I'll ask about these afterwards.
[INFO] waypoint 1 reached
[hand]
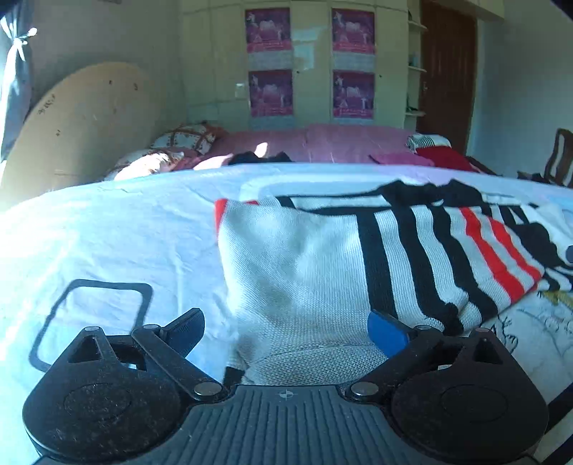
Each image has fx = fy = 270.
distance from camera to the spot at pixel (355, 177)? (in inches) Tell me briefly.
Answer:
Depth: 12.6 inches.
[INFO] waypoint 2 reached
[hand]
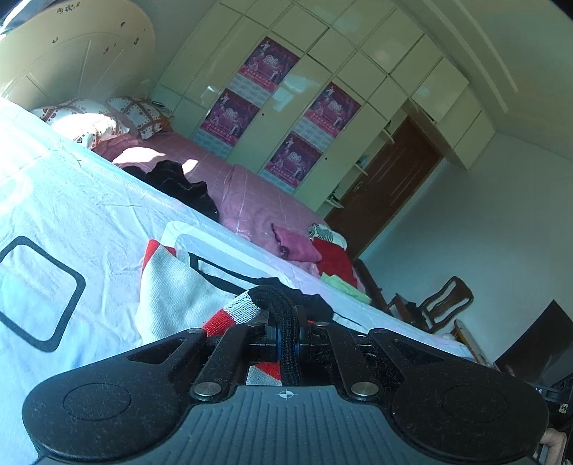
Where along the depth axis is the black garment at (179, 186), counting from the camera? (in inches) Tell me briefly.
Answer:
I'd say 32.4 inches.
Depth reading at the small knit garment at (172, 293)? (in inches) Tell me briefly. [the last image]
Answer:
Roughly 10.9 inches from the viewpoint.
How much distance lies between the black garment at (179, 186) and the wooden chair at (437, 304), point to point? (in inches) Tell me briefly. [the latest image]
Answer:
It comes to 102.3 inches.
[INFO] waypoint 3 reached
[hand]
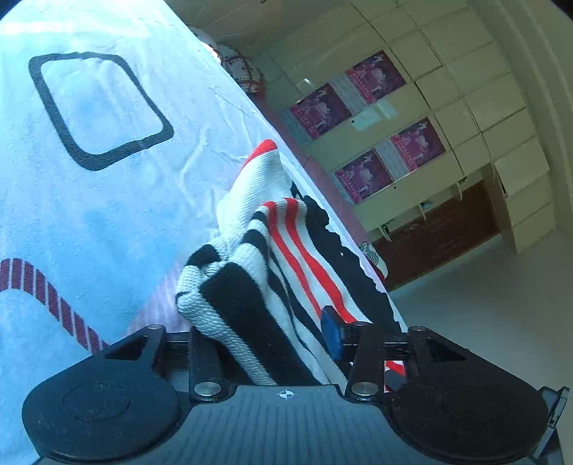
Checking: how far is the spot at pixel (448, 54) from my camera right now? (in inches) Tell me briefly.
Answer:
The camera is 65.1 inches from the spot at pixel (448, 54).
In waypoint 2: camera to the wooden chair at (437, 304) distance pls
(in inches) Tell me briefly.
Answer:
About 95.5 inches from the camera.
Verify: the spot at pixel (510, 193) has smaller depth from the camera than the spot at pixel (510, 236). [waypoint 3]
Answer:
Yes
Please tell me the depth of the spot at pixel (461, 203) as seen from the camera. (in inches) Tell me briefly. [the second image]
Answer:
Estimated at 108.0 inches.
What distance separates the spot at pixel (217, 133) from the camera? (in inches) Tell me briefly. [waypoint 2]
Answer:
I'd estimate 89.9 inches.
